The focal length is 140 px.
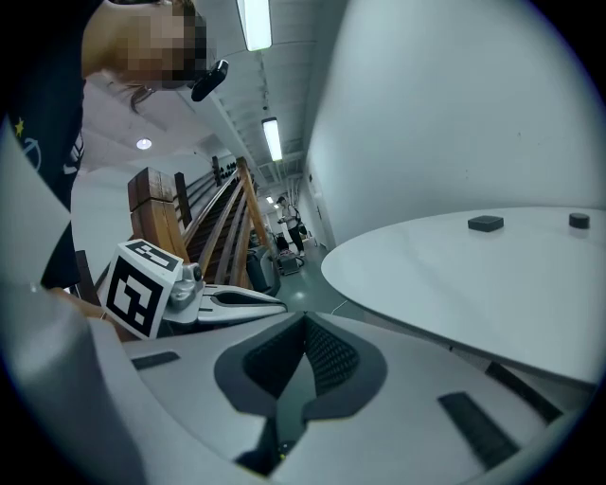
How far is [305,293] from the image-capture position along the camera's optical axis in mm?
1881

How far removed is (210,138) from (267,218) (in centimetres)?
360.7

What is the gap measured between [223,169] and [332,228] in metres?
5.905

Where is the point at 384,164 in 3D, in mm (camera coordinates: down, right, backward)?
(-517, 523, -823)

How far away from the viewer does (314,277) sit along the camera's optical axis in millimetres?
2303

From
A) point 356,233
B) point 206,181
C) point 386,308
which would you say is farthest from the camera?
point 206,181

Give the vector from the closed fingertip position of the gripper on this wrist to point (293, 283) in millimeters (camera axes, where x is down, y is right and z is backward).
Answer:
(655, -225, -2207)

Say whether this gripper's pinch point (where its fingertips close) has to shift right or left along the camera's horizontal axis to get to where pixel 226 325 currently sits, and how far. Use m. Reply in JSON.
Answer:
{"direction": "left", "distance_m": 0.077}

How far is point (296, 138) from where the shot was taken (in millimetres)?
2650

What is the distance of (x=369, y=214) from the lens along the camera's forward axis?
49.68 inches

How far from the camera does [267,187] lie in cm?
437.6

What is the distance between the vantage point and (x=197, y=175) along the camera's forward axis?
10.709 ft

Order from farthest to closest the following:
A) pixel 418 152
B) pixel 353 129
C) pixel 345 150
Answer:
pixel 345 150 → pixel 353 129 → pixel 418 152

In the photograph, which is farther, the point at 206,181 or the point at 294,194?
the point at 294,194

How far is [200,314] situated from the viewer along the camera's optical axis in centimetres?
11.6

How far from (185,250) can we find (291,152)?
3.089m

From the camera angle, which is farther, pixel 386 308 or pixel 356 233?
pixel 356 233

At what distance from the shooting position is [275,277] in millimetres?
2134

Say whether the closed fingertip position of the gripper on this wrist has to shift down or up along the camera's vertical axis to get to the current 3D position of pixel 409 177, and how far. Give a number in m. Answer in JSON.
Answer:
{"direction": "up", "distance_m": 0.411}

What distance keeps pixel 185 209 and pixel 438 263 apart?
3494mm

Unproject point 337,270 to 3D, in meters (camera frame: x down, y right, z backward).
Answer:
(0.059, 0.062, -0.281)

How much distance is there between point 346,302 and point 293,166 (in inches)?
145.47

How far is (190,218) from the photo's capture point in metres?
2.449

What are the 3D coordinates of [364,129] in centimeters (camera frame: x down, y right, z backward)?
(-83.9, 42.7, -86.6)

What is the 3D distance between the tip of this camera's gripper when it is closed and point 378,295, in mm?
113

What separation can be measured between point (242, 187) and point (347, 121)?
6.372ft

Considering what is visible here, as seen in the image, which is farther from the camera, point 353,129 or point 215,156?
point 215,156
